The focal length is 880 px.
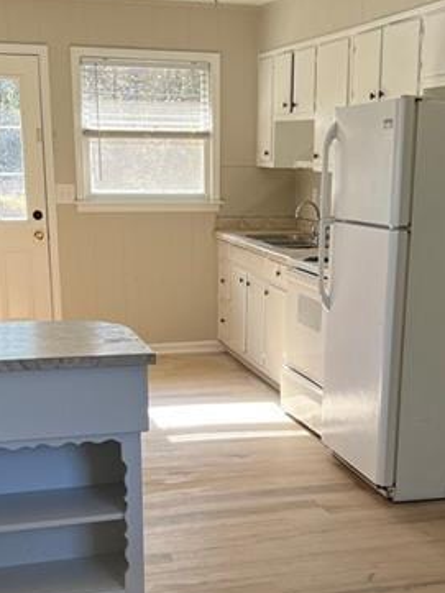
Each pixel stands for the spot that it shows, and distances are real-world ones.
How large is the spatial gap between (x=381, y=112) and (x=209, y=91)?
314 centimetres

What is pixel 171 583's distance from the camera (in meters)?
3.01

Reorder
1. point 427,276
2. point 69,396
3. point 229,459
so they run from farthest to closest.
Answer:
point 229,459
point 427,276
point 69,396

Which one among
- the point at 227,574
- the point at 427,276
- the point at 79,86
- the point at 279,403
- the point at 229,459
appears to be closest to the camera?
the point at 227,574

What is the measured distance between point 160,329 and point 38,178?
4.58 ft

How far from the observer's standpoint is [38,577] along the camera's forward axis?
9.24 feet

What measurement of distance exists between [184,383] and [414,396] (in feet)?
7.87

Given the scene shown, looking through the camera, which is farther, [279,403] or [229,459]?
[279,403]

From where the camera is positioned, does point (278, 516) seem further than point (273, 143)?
No

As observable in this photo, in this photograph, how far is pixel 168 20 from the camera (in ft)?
21.2

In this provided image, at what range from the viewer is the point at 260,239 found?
6333 millimetres

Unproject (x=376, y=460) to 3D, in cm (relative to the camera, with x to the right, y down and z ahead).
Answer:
(67, 71, 375)

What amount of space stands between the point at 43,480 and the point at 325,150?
7.03 feet

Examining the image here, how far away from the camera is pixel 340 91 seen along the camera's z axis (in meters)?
5.25

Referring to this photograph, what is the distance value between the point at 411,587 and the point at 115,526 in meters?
1.06

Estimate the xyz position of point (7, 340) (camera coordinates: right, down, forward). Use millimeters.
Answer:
(-669, 142, 2764)

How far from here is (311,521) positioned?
3557 millimetres

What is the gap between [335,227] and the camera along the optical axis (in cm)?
414

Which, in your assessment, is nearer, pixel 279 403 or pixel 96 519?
pixel 96 519

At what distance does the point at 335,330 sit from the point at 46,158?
297 cm

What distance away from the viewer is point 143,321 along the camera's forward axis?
666cm

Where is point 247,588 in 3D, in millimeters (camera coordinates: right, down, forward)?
(84, 1018, 2967)

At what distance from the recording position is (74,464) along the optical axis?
295 cm
